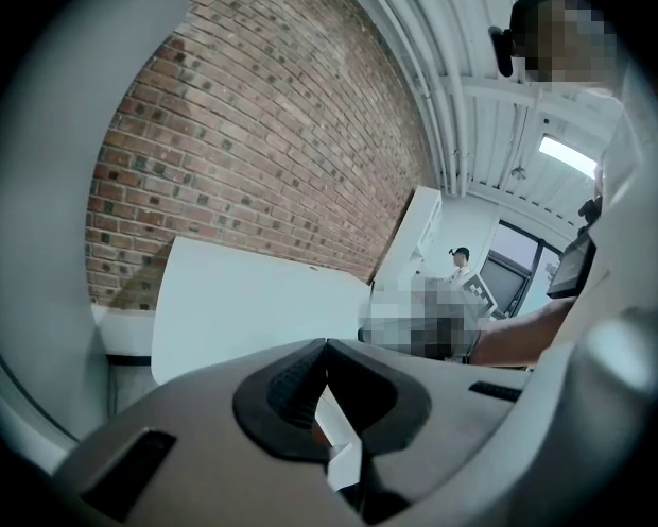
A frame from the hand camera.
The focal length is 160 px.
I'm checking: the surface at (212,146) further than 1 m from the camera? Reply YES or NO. NO
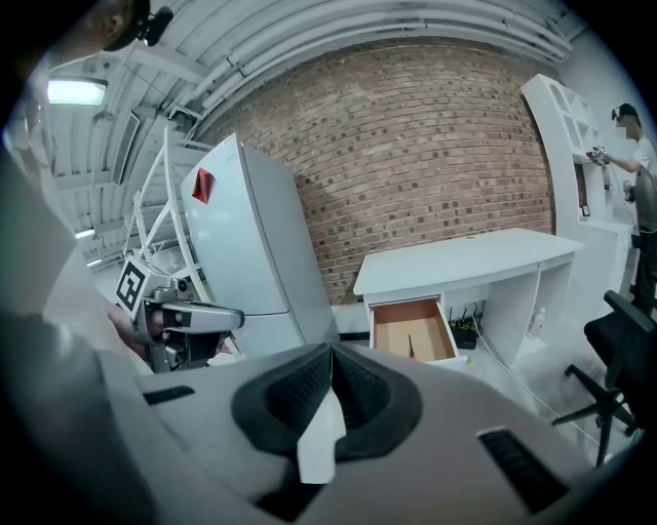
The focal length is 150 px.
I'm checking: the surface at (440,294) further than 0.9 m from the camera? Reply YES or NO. NO
